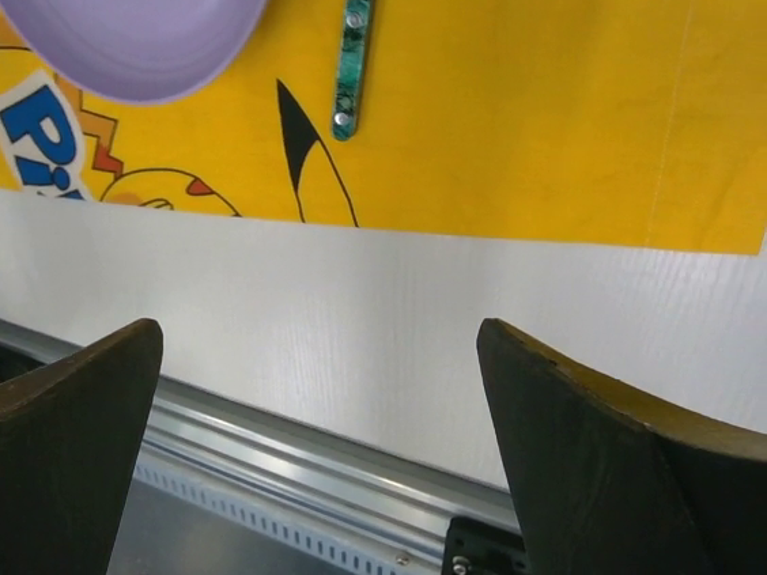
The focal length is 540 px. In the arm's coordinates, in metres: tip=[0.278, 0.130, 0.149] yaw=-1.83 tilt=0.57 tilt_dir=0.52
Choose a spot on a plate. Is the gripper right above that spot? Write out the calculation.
Plate: at (128, 6)
Where the gripper would land: (437, 175)
Gap right in the image ~ -0.174 m
Gap up in the image ~ 0.072 m
Image right, in the arm's axes = (cos(yaw), sin(yaw)) = (cos(-1.83), sin(-1.83)) = (-0.256, -0.967)
Image up, in the arm's axes = (-sin(yaw), cos(yaw)) = (0.967, -0.256)
Move = gap right * image right + gap up * image up = -0.174 * (-0.256, -0.967) + 0.072 * (0.967, -0.256) = (0.114, 0.150) m
Target = tip + move = (0.278, 0.130) + (0.114, 0.150) = (0.392, 0.280) m
Distance to move = sqrt(0.114**2 + 0.150**2) = 0.188 m
Lined up (within 0.02 m)? 0.188 >= 0.02, so no
